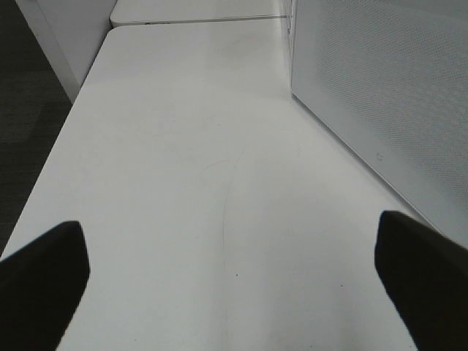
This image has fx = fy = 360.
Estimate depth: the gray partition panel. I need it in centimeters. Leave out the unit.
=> 36.0
